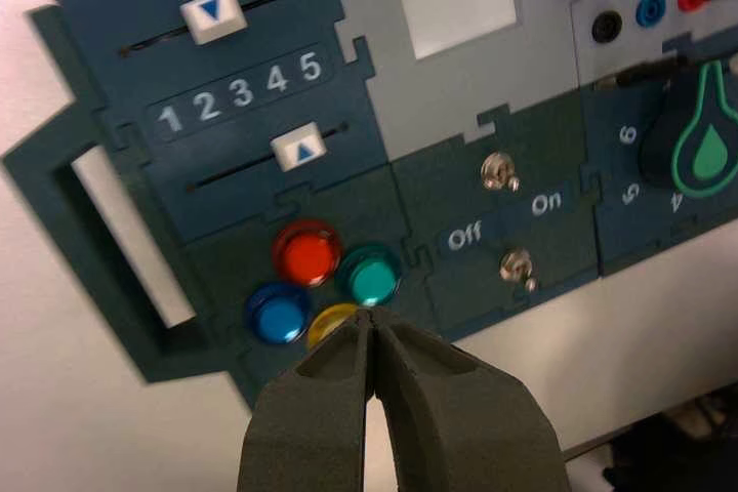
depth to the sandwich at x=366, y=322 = no sandwich in view
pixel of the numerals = x=242, y=91
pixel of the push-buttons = x=309, y=254
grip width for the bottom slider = 0.5 inches
